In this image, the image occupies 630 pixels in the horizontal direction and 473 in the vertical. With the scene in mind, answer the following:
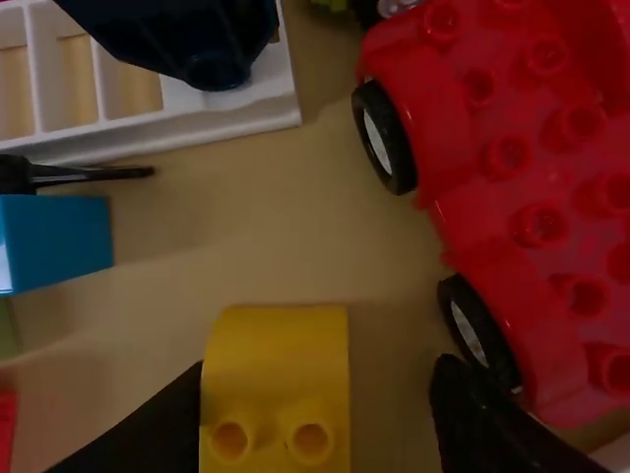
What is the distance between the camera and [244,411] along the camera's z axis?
0.254ft

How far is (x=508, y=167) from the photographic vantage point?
7.4 centimetres

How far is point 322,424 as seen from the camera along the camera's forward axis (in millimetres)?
75

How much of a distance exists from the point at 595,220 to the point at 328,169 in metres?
0.061

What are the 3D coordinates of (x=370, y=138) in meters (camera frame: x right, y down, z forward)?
(0.011, -0.024, 0.092)

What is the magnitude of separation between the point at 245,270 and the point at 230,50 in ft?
0.175

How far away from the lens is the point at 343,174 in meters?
0.103

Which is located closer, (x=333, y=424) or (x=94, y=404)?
(x=333, y=424)

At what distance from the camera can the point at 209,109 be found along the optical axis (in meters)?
0.090

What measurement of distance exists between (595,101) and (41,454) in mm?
156

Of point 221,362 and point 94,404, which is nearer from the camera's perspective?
point 221,362

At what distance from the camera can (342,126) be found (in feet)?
0.339

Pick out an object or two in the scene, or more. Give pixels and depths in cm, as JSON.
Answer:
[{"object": "blue block", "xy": [59, 241], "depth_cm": 8.5}, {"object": "yellow block", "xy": [278, 395], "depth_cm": 7.8}]

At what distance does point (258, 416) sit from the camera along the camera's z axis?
77 millimetres

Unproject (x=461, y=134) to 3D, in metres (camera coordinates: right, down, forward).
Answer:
(0.026, -0.020, 0.072)

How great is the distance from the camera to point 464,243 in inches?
2.94

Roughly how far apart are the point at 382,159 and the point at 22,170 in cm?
8.2
